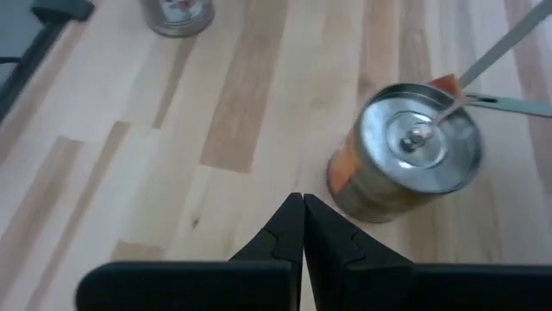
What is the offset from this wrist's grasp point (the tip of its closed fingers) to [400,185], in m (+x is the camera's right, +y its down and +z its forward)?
(0.059, -0.002, 0.048)

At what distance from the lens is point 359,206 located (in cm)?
21.1

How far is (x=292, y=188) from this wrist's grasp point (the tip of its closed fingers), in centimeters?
13.3

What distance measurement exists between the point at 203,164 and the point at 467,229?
23.3 centimetres

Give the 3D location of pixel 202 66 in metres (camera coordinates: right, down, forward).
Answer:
(-0.077, -0.094, 0.289)

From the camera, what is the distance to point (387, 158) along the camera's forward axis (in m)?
0.162

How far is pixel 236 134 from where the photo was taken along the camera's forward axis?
0.260 meters

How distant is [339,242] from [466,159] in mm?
136

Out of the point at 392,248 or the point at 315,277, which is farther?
the point at 392,248

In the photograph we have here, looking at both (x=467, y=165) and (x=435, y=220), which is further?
(x=435, y=220)

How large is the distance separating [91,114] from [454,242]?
34.0 centimetres

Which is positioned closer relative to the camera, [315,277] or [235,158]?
[315,277]

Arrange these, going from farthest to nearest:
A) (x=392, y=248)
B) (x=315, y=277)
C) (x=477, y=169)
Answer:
(x=392, y=248) > (x=477, y=169) > (x=315, y=277)

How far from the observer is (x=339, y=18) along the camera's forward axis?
0.326 m

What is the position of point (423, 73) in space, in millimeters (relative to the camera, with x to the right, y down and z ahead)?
(157, -89, 299)

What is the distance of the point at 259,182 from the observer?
0.242 meters

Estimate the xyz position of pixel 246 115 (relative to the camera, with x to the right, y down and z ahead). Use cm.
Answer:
(-2.9, -4.0, 26.8)

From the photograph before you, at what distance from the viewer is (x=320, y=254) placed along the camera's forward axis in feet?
0.250

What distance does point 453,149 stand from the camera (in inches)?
6.47

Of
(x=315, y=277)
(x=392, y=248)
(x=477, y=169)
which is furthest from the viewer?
(x=392, y=248)

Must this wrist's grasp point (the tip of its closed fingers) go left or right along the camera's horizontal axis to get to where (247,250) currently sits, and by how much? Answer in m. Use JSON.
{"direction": "left", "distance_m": 0.017}

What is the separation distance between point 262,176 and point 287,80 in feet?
0.349

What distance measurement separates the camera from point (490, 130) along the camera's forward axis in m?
0.275

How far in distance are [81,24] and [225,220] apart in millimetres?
272

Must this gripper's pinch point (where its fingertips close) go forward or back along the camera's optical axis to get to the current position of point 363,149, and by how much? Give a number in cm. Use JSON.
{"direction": "forward", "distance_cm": 5.5}

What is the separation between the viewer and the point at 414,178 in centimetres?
15.8

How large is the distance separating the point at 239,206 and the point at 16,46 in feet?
0.945
